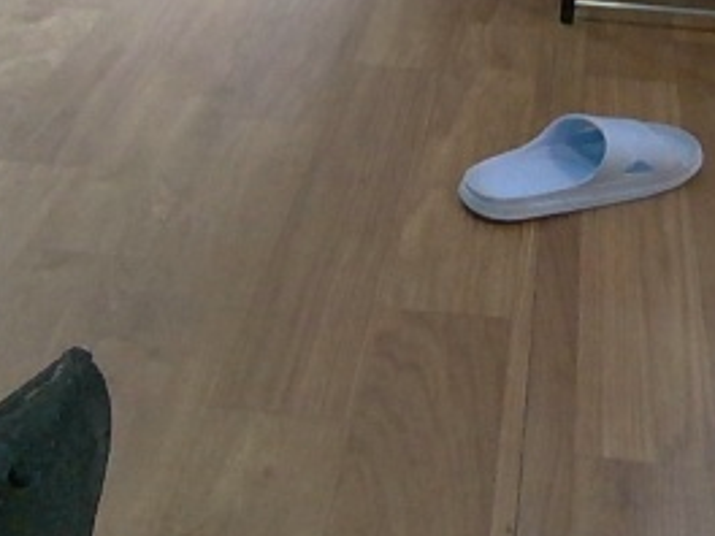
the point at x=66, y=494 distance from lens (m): 0.094
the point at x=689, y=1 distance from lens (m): 1.310
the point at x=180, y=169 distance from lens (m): 1.065
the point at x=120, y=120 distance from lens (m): 1.144
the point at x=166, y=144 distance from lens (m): 1.100
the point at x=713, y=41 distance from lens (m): 1.225
